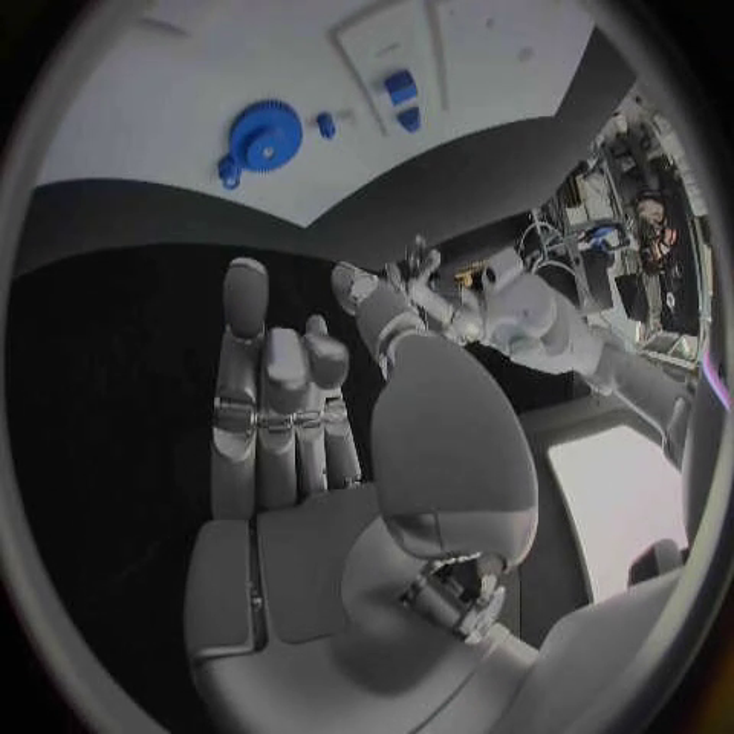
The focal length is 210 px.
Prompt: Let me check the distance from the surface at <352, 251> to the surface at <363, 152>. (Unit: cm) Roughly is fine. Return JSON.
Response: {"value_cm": 29}

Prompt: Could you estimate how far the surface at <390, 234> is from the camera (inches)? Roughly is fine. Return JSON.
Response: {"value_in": 17}

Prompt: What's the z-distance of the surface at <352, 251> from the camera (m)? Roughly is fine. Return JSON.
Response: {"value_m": 0.46}

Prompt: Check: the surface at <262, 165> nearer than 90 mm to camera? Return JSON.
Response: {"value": false}

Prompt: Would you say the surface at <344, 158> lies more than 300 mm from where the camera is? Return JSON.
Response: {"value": false}

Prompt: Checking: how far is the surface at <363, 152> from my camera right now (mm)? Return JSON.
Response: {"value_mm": 180}

